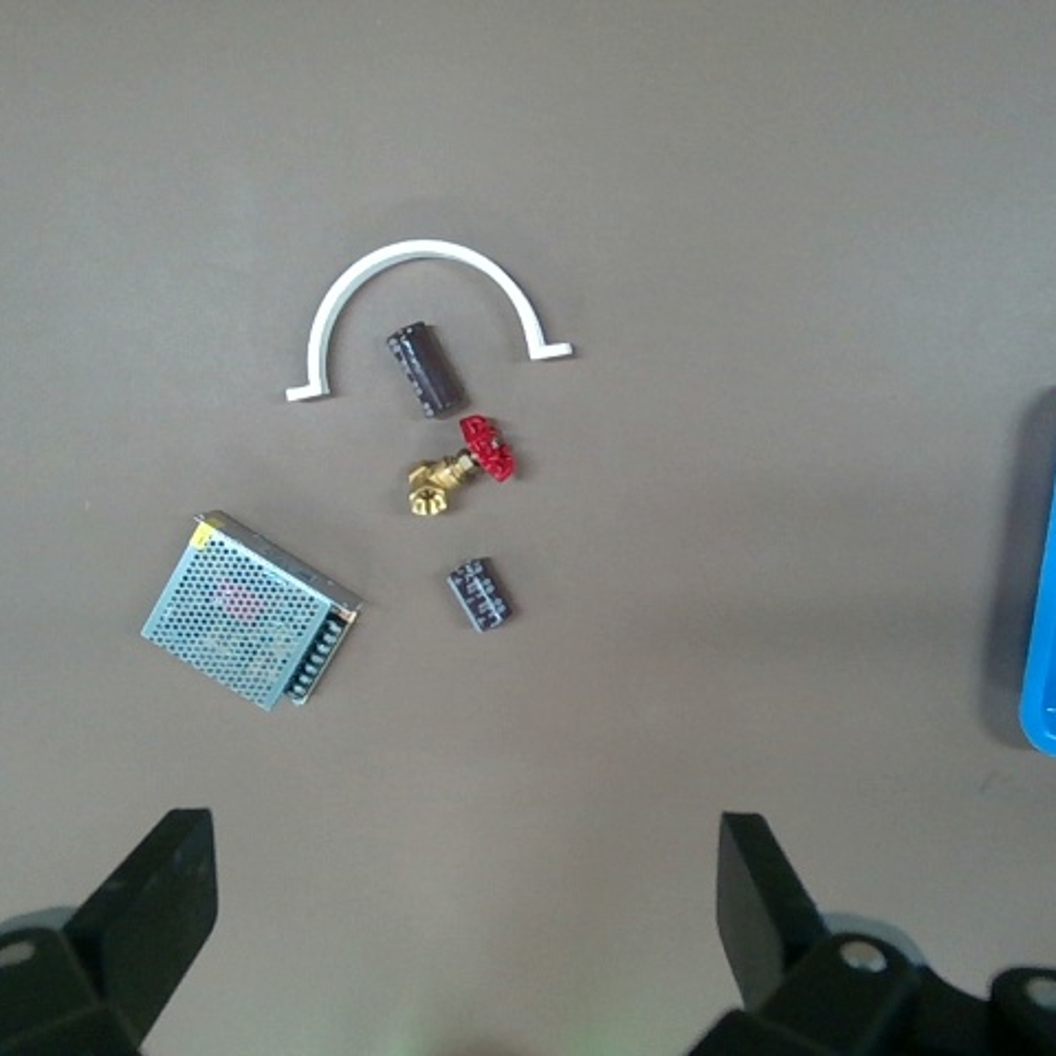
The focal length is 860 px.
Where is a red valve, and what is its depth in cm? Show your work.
Position in the image: (485, 445)
Edges: (467, 417), (508, 476)
Apparent span = √((508 − 467)² + (476 − 417)²) = 72 px
Physical span ≈ 4.9 cm
Distance from the camera = focal length × physical span ÷ apparent span = 860 × 4.9 ÷ 72 = 58.5 cm
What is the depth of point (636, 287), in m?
0.59
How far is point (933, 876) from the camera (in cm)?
64.9
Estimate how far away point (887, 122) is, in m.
0.56
